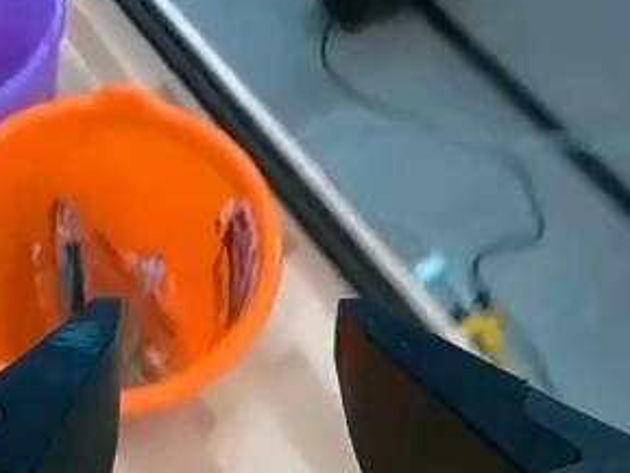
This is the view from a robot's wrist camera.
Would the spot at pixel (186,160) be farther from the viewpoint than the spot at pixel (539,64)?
Nope.
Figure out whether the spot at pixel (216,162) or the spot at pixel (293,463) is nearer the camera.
spot at pixel (216,162)
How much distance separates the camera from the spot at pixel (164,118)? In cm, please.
36.2
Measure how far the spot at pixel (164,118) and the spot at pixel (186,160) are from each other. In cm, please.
2.7
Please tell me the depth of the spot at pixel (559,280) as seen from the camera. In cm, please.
157.8
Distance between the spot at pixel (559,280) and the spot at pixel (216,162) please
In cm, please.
133.2
